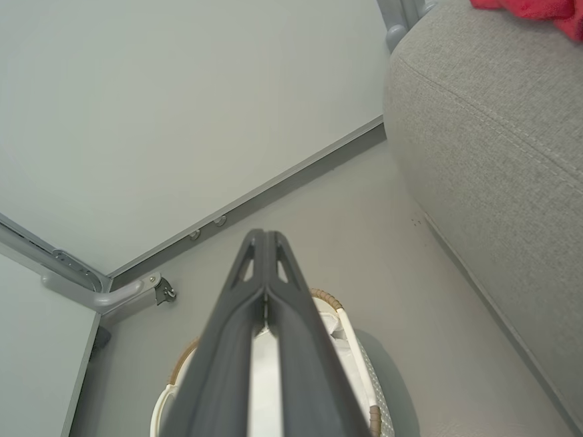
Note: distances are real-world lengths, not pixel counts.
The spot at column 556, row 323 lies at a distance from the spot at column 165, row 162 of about 734 millimeters.
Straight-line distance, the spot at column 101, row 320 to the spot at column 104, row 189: 453 millimeters.
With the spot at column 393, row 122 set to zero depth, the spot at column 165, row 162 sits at 319 millimeters.
